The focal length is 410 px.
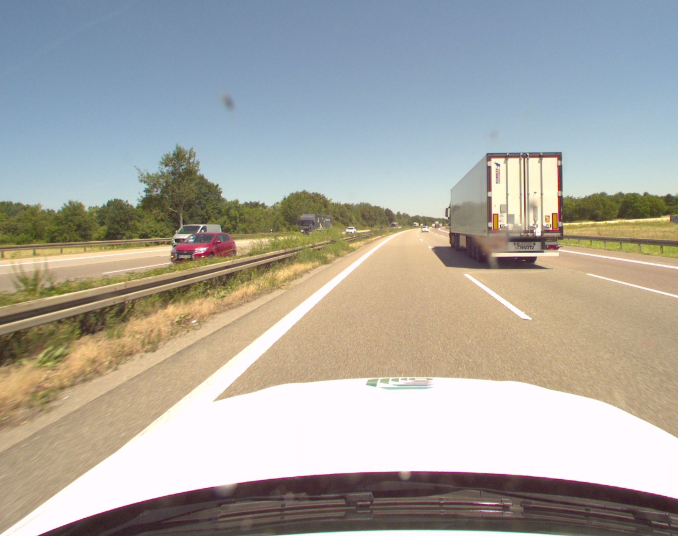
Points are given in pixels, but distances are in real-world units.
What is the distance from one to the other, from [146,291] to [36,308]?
82.1 inches

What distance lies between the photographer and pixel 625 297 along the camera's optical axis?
7838mm

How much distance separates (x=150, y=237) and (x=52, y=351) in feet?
135

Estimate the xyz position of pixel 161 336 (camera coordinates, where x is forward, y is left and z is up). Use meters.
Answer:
(6.13, 2.36, -0.89)

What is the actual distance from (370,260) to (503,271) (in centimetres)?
702

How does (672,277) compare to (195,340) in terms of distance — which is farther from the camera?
(672,277)

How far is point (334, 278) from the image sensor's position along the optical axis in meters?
12.3

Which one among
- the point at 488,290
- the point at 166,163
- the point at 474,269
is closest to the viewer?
the point at 488,290

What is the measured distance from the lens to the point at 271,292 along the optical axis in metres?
10.1

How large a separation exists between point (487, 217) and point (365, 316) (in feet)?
28.4

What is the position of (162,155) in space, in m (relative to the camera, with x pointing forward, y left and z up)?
(47.66, 19.23, 12.49)

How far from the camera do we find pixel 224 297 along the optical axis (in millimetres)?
8952

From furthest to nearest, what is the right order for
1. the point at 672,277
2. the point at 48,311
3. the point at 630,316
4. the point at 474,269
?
the point at 474,269
the point at 672,277
the point at 630,316
the point at 48,311

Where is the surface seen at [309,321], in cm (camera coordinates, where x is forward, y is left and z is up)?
(682, 42, -83)

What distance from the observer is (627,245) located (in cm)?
2576

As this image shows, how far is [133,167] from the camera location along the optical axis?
4698 centimetres

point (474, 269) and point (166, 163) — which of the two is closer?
point (474, 269)

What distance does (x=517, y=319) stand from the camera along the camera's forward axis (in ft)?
21.0

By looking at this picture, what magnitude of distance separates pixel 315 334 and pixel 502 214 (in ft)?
29.2

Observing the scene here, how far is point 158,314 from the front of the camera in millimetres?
7372

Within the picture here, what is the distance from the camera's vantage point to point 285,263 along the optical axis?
15.5 metres

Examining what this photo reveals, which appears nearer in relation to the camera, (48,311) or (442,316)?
(48,311)

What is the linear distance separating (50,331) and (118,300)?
1.10 metres
